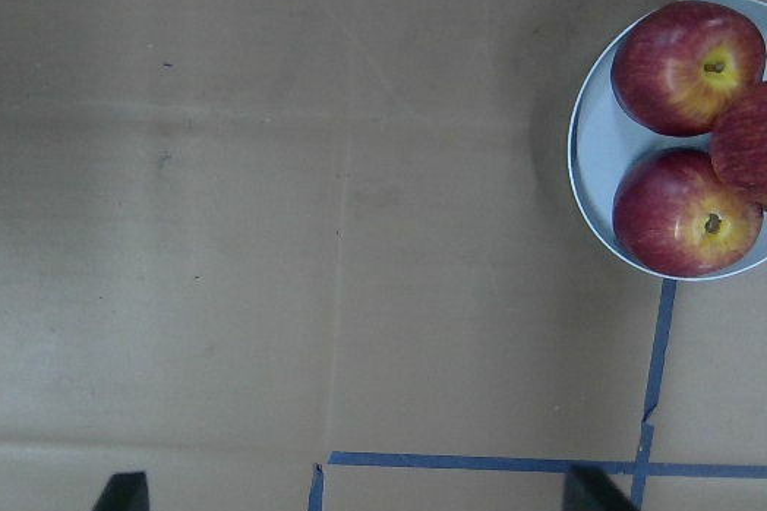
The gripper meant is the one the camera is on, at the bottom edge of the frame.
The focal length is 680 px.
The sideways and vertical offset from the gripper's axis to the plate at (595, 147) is 0.182 meters to the right and 0.093 meters up.
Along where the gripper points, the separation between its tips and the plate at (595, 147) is 0.300 meters.
